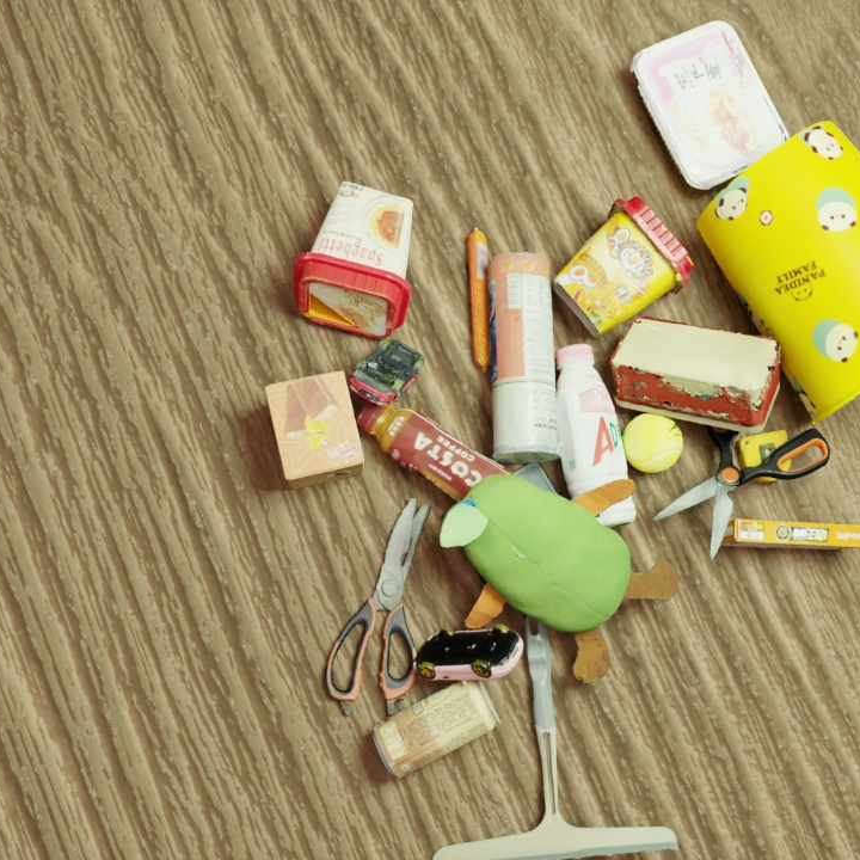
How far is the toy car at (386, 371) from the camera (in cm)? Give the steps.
Opposite edges: (405, 344), (367, 401)
Real size ≈ 6.9 cm
Size in pixels = √((405 - 367)² + (401 - 344)²) = 69 px
Focal length ≈ 1100 px
Distance = focal length · real size / size in pixels = 1100 · 6.9 / 69 = 110.0 cm
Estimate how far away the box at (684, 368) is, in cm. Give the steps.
Opposite edges: (610, 358), (777, 388)
Real size ≈ 17.9 cm
Size in pixels = √((777 - 610)² + (388 - 358)²) = 170 px
Distance = focal length · real size / size in pixels = 1100 · 17.9 / 170 = 115.8 cm
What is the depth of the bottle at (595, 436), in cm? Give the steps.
Opposite edges: (575, 343), (610, 527)
Real size ≈ 19.9 cm
Size in pixels = √((610 - 575)² + (527 - 343)²) = 187 px
Distance = focal length · real size / size in pixels = 1100 · 19.9 / 187 = 117.1 cm
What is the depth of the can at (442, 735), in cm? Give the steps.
Opposite edges: (380, 756), (490, 698)
Real size ≈ 12.4 cm
Size in pixels = √((490 - 380)² + (756 - 698)²) = 124 px
Distance = focal length · real size / size in pixels = 1100 · 12.4 / 124 = 110.0 cm
